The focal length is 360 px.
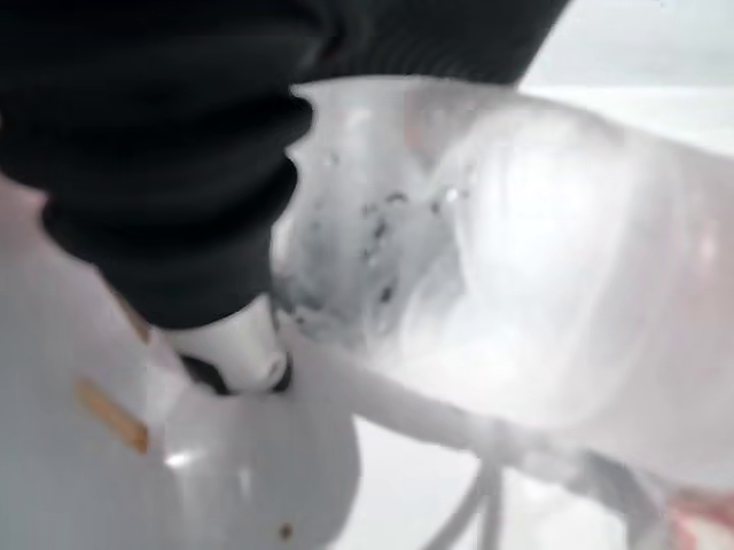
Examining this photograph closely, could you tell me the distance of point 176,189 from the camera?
0.053 m

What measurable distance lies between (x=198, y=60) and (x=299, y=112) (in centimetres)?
1.8

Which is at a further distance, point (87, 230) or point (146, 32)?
point (87, 230)

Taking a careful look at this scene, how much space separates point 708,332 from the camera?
12.1 centimetres

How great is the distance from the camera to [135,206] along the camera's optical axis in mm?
55

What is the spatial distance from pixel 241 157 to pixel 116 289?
0.136ft

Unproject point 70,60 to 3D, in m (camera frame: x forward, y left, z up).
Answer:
(0.040, 0.031, 0.026)

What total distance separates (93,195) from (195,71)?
25mm

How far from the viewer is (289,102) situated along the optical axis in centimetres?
5.7

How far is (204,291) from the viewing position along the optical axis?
0.074m

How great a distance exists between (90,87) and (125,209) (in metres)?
0.017

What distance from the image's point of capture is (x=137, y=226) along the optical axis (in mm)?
60

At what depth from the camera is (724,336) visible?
11.7cm

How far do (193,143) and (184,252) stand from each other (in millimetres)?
19

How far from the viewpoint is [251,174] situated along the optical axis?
2.32 inches

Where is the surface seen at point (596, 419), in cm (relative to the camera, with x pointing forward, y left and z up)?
(12.0, -8.2, -4.2)

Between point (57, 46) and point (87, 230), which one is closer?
point (57, 46)

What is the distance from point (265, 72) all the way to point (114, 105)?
0.064 feet

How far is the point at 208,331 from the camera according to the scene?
8.7 centimetres

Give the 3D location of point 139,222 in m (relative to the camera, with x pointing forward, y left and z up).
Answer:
(0.059, 0.034, 0.011)
